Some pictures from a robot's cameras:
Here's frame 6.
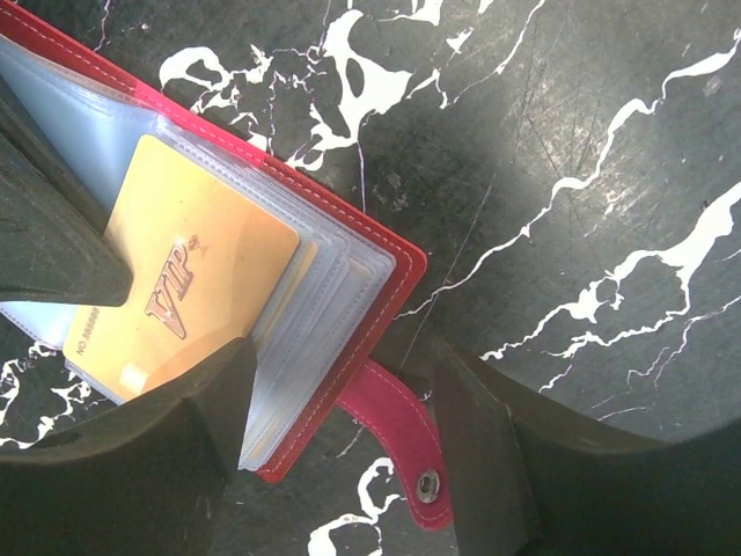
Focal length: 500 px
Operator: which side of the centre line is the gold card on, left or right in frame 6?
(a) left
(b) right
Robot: a
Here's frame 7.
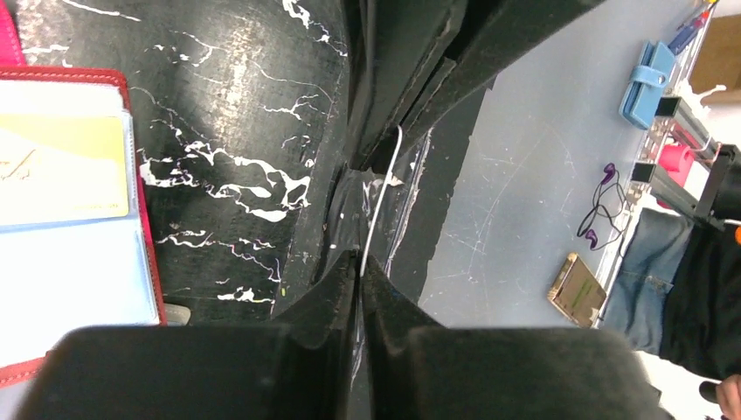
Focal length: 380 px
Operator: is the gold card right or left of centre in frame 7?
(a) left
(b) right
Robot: a
